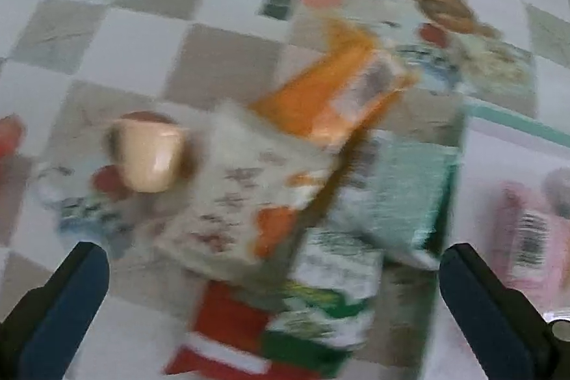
Determine whether the small cup is narrower than 9 cm. Yes or no?
Yes
